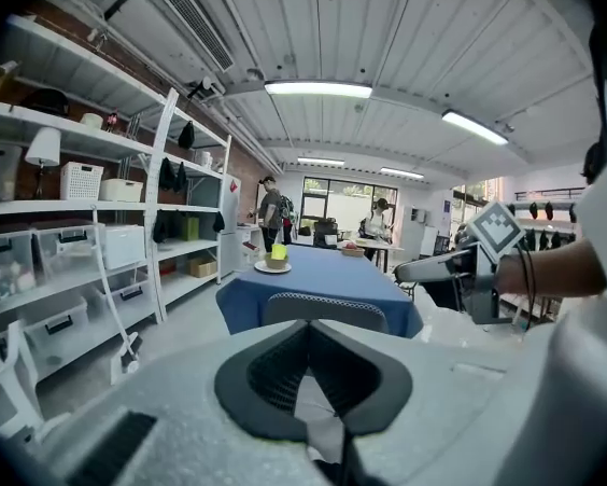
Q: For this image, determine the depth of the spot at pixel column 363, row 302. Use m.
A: 0.48m
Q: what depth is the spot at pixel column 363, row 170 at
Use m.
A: 4.69m
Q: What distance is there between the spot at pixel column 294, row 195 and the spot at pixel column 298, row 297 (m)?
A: 4.95m
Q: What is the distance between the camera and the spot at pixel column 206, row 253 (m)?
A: 2.07m
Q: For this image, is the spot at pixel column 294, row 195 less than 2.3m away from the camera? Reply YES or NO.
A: NO
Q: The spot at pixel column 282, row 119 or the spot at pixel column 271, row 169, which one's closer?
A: the spot at pixel column 282, row 119
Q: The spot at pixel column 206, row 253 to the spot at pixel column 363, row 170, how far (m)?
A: 4.82m
